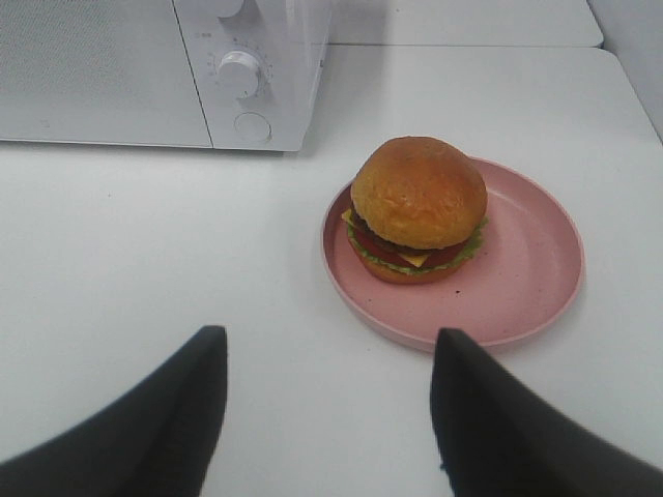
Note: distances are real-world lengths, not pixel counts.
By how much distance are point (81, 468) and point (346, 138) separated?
494mm

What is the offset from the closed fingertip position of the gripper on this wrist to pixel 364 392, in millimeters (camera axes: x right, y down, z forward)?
(17, 73, 241)

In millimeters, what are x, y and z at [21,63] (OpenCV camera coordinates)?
(-268, -143, 452)

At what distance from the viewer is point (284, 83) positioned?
46.1 cm

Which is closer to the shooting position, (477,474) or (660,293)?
(477,474)

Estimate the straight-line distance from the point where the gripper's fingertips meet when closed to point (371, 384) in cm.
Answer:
25.5

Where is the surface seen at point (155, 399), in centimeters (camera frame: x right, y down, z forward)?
(-3.0, 2.9, 8.8)

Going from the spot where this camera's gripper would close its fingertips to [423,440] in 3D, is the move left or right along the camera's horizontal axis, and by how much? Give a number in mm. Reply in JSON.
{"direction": "right", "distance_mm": 54}

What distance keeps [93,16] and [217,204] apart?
0.182 meters

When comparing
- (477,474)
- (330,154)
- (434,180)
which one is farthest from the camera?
(330,154)

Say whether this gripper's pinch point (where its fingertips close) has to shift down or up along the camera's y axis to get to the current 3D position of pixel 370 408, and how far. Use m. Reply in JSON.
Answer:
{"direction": "down", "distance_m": 0.081}

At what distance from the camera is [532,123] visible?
1.765 feet

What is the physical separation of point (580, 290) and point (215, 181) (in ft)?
1.103

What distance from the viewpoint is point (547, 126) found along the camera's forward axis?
534mm

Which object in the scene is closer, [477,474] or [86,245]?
[477,474]

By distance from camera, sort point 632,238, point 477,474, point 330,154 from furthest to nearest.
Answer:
point 330,154 → point 632,238 → point 477,474

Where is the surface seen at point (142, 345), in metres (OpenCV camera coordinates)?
(-0.142, 0.087, 0.392)

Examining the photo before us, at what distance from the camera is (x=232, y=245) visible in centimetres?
45.3

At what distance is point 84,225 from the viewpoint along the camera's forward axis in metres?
0.480

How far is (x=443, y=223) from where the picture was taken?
14.11 inches

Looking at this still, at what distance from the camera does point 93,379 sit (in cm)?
37.7

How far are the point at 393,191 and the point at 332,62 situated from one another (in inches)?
13.28

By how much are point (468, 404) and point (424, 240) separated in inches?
10.39

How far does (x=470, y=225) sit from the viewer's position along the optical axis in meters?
0.369

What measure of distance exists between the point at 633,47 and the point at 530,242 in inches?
12.82

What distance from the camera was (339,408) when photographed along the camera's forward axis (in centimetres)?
35.1

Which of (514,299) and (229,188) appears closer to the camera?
(514,299)
